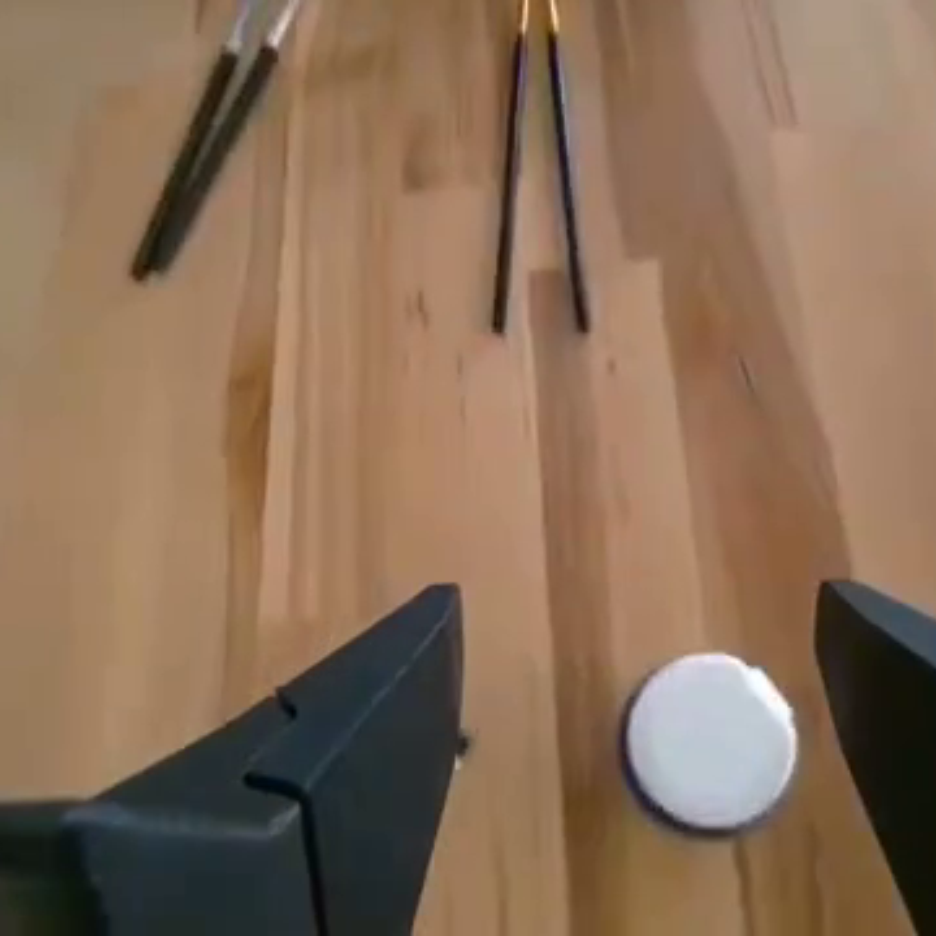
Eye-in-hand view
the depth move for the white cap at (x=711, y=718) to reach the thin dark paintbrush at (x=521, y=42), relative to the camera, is farther
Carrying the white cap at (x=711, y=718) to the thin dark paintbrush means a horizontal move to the left in the frame.
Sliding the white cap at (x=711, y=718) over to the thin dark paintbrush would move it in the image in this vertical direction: up.
